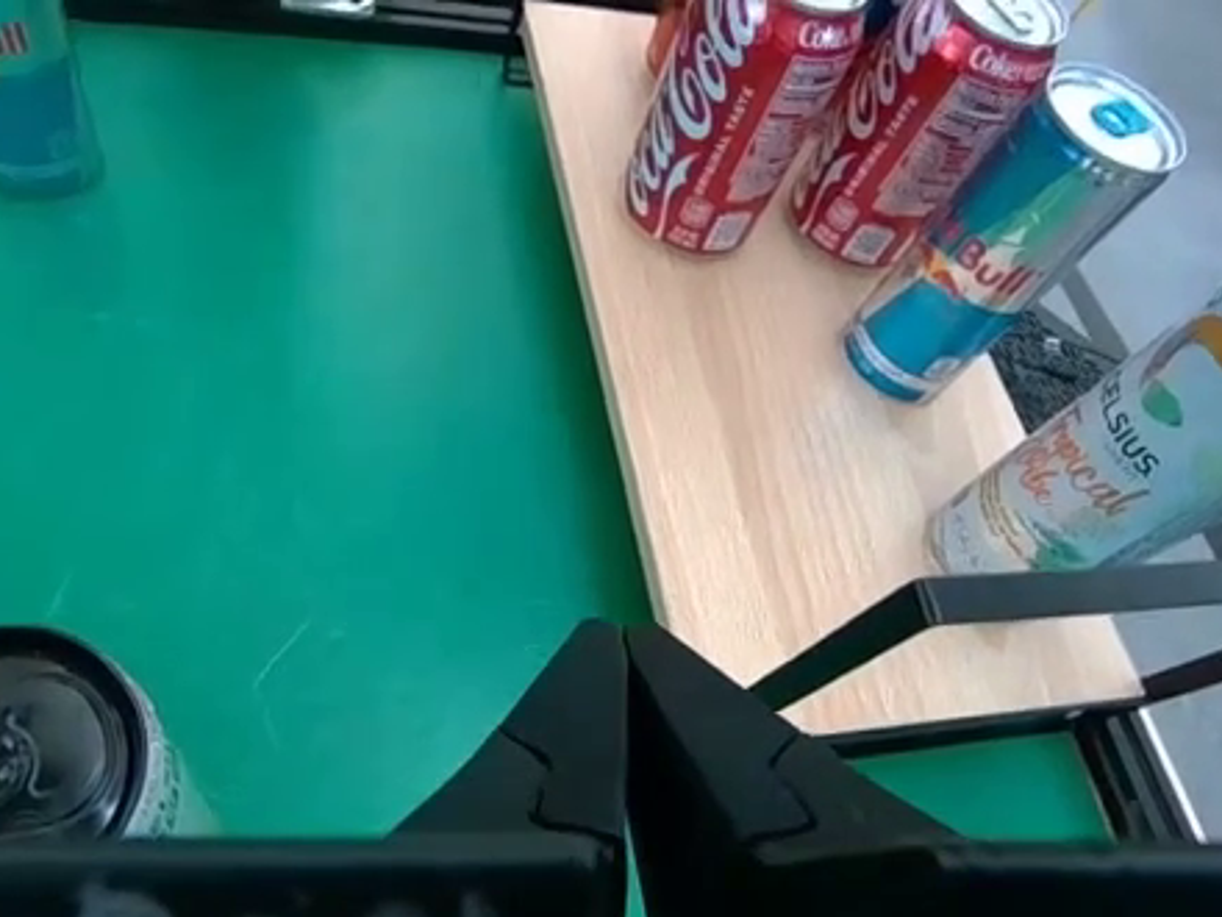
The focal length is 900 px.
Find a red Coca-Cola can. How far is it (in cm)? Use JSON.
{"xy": [762, 54], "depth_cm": 33.2}
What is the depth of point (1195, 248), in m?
2.114
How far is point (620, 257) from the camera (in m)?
0.410
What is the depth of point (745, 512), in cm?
36.1
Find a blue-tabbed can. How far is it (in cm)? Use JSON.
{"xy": [1090, 151], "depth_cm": 29.5}
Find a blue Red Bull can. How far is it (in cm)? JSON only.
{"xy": [4, 51], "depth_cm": 34.7}
